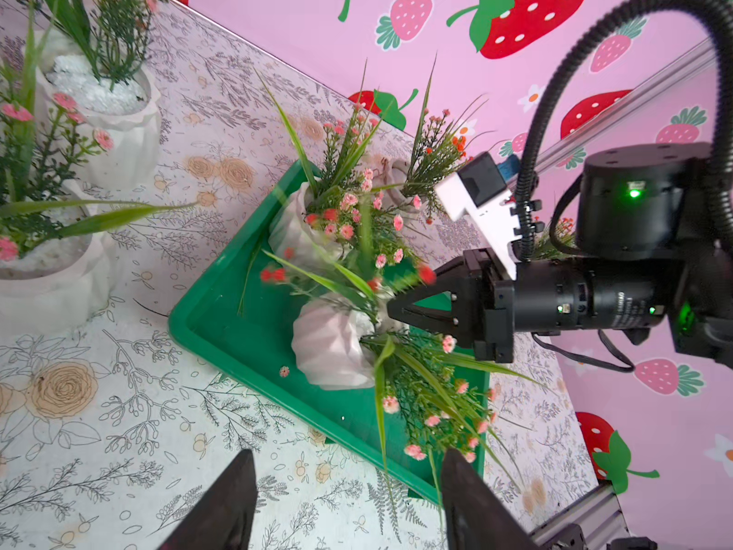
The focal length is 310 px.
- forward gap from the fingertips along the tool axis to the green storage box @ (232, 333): 19cm.
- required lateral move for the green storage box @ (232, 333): Left.
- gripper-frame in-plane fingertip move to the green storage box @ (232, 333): 12cm to the left, 9cm down.
